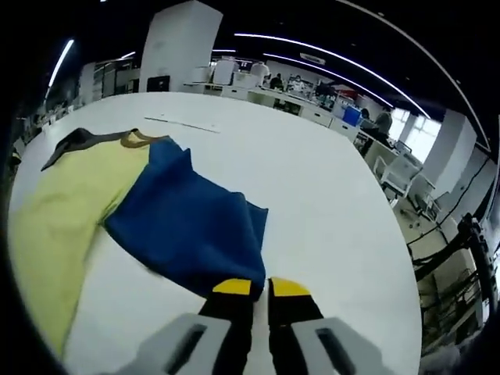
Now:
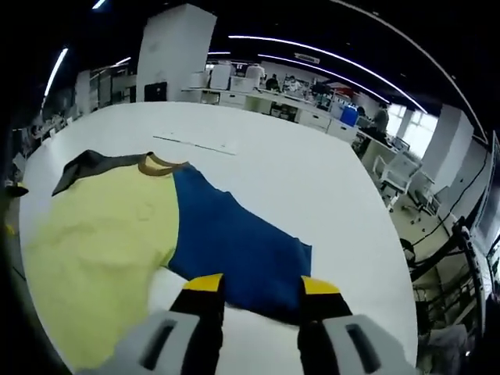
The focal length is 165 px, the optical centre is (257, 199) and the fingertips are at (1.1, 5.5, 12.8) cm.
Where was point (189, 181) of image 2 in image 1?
[163, 152]
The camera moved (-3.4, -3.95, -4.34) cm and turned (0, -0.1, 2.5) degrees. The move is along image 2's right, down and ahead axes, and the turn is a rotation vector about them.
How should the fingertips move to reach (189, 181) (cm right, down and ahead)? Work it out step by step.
Same point in image 1: (163, 152)
Lens distortion: too large to triangulate
Depth ≈ 27.9 cm
Right of the camera ≈ -12.4 cm
Down from the camera ≈ -3.3 cm
From the fingertips = (right, down, depth) - fingertips = (-12.4, -3.3, 27.9) - (1.1, 5.5, 12.8) = (-13.5, -8.8, 15.1) cm
Is that point where the fingertips would close? no
